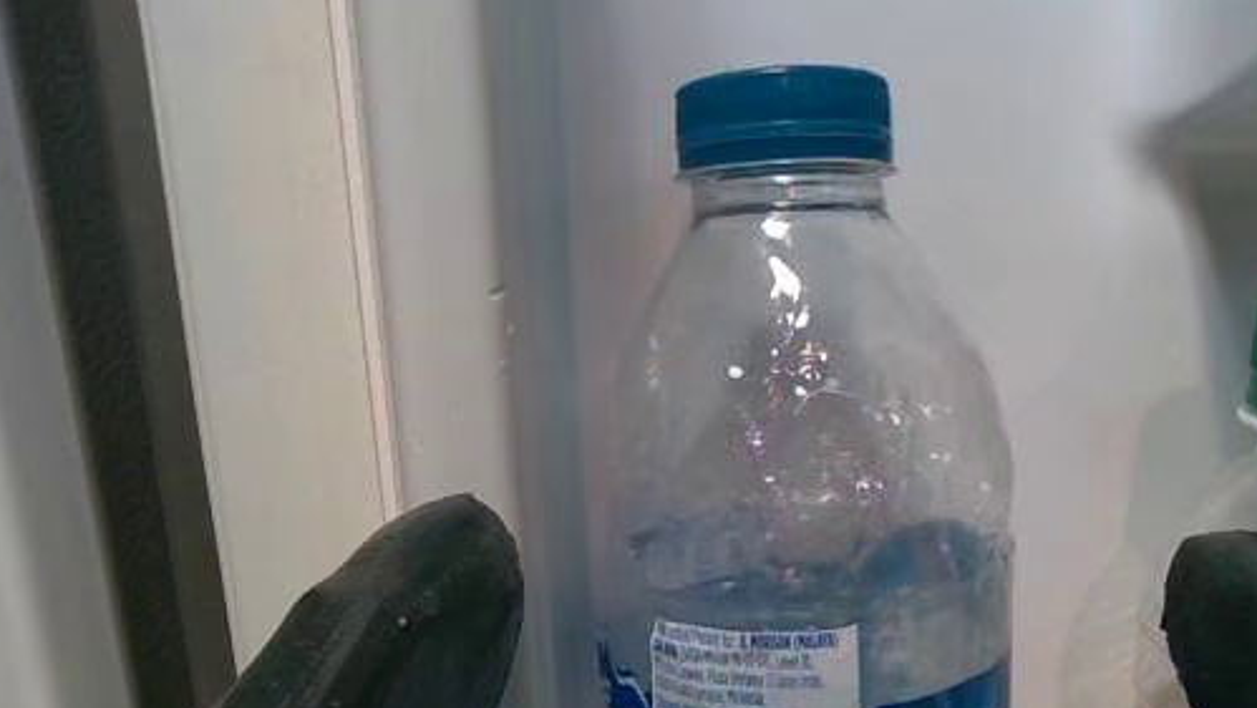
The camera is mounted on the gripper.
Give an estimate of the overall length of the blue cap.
27 millimetres

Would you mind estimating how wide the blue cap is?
11 millimetres

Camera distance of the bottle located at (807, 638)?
133 millimetres

